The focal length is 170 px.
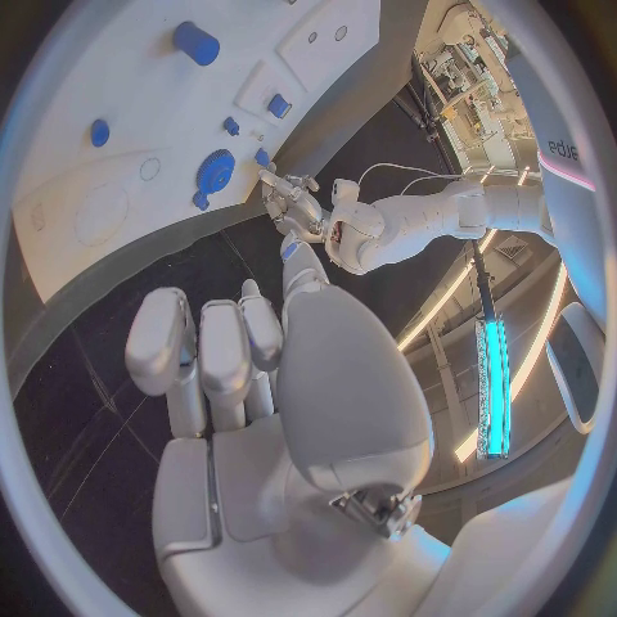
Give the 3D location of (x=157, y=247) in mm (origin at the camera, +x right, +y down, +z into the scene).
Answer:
(-237, -79, 218)

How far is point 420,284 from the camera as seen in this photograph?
3.735ft

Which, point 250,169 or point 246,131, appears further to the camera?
point 250,169

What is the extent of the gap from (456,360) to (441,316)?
25.71 inches

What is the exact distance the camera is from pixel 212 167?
0.606 feet

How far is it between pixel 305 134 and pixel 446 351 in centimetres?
314.7

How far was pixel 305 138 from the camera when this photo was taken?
1.094 feet

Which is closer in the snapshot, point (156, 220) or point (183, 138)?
point (183, 138)

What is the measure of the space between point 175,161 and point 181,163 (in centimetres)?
1.2

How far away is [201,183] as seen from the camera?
0.616ft

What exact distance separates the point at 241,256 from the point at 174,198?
0.792 meters

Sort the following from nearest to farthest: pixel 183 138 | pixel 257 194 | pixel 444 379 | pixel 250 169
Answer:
pixel 183 138
pixel 250 169
pixel 257 194
pixel 444 379

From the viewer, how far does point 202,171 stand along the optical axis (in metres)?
0.180

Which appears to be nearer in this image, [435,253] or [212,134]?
[212,134]

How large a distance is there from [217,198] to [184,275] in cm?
60.2

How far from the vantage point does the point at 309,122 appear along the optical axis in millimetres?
286

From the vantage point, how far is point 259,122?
19.3 cm

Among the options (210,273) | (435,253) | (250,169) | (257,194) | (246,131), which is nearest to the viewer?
(246,131)

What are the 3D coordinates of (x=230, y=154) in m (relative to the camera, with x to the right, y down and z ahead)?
(-0.102, -0.174, 0.198)

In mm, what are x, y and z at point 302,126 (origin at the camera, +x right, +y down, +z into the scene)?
(0, -299, 283)

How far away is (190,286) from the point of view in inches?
28.84

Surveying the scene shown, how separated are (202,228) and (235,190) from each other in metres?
0.092

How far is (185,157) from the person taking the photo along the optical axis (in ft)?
0.478
